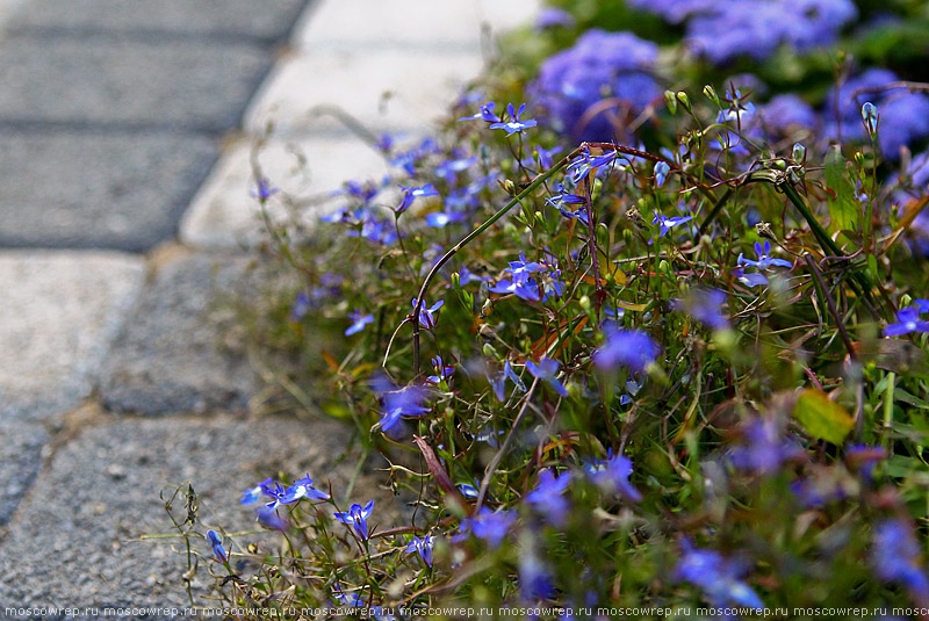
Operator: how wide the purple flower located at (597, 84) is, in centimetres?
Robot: 7.9 centimetres
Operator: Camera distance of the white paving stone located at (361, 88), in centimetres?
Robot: 105.1 centimetres
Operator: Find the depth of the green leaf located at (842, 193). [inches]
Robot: 24.1 inches
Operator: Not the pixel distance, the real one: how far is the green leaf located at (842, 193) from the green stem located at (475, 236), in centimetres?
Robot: 17.5 centimetres
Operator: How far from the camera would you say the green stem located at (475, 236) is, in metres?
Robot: 0.554 metres
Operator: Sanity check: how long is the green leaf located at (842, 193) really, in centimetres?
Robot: 3.8 centimetres
